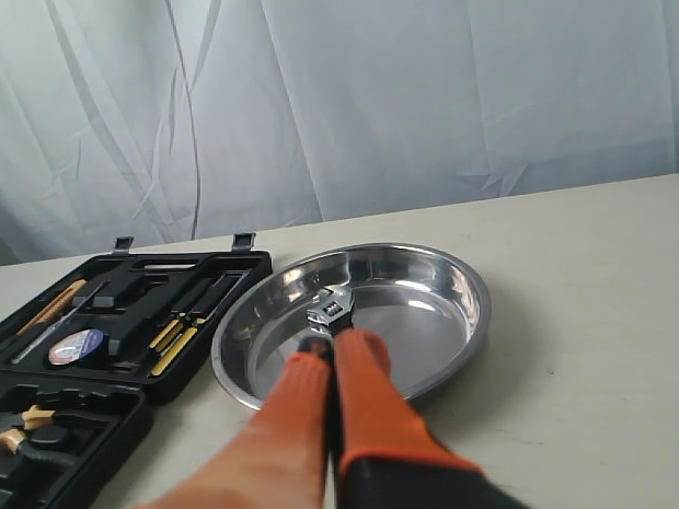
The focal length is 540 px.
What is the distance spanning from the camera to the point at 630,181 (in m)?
0.635

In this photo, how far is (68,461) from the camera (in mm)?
410

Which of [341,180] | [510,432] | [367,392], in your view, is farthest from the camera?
[341,180]

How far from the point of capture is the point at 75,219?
871mm

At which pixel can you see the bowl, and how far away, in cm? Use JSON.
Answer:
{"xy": [426, 307], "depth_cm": 51.3}

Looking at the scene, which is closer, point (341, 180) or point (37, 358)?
point (37, 358)

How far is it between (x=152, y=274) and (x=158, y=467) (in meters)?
0.316

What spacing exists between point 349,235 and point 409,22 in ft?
0.895

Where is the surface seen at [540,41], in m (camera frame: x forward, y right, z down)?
(0.641, 0.240, -0.256)

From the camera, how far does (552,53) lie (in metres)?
0.645

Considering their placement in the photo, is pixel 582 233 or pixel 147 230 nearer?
pixel 582 233

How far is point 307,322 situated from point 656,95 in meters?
0.498

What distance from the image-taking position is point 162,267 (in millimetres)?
707

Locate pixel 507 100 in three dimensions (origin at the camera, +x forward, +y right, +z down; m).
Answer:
(0.680, 0.213, -0.196)

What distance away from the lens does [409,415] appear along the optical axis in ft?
0.282

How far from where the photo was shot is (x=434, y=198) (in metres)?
0.760

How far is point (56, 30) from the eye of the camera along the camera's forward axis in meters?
0.727

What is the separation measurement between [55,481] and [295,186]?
48.3 centimetres
